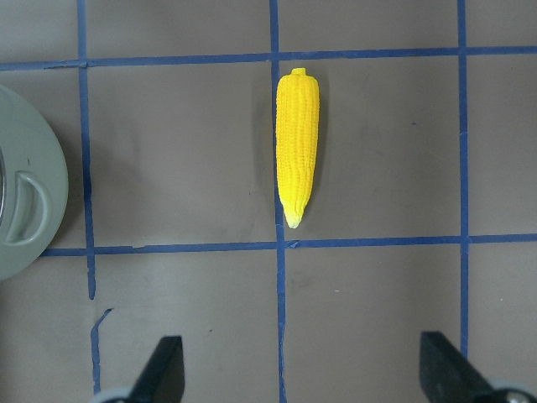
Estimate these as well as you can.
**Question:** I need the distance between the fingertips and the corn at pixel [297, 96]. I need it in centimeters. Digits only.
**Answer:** 33.6

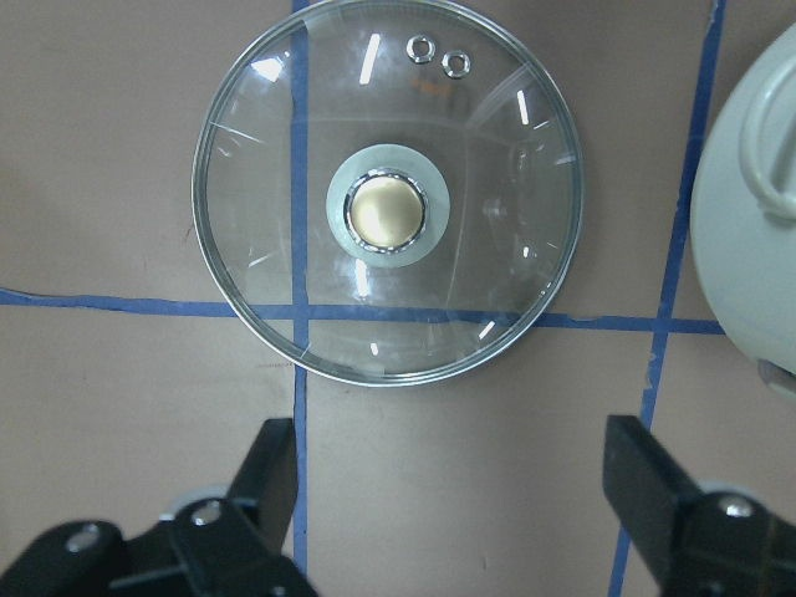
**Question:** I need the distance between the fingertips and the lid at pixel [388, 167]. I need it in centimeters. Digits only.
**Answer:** 18.1

